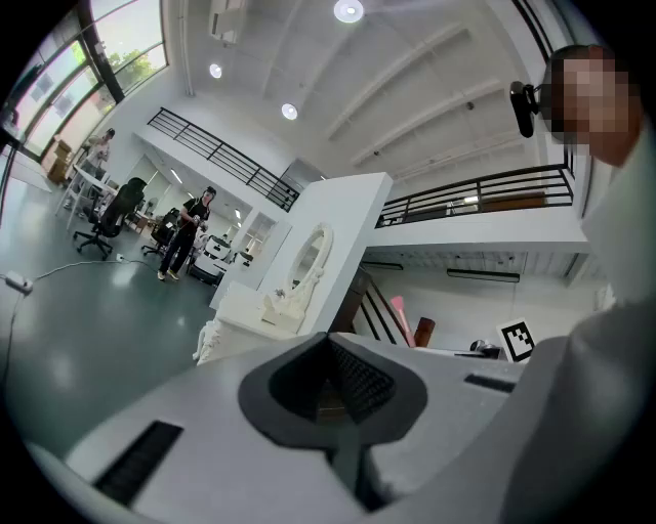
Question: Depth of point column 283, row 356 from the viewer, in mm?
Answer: The distance from the camera to point column 283, row 356 is 73 mm.

